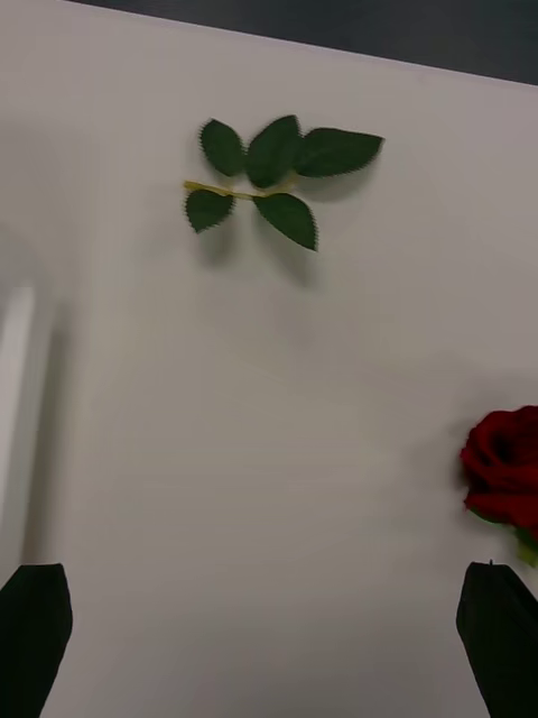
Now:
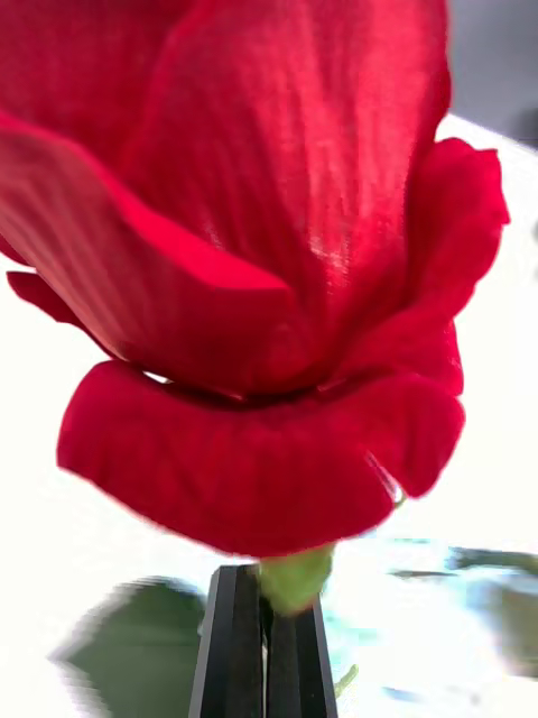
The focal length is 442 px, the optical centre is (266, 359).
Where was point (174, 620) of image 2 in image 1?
out of view
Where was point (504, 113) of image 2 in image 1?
out of view
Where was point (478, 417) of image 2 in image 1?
out of view
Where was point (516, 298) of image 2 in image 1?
out of view
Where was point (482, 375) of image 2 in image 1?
out of view
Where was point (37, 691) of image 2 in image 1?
out of view
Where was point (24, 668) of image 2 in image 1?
out of view
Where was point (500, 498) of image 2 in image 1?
out of view
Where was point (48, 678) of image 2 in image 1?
out of view
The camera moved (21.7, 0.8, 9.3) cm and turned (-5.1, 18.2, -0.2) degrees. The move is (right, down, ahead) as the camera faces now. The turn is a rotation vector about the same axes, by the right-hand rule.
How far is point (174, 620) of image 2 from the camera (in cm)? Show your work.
Match in image 1: out of view, so can't triangulate
Depth by eye ≈ 26.6 cm
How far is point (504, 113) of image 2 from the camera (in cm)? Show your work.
Match in image 1: out of view, so can't triangulate
Depth by eye ≈ 172.2 cm
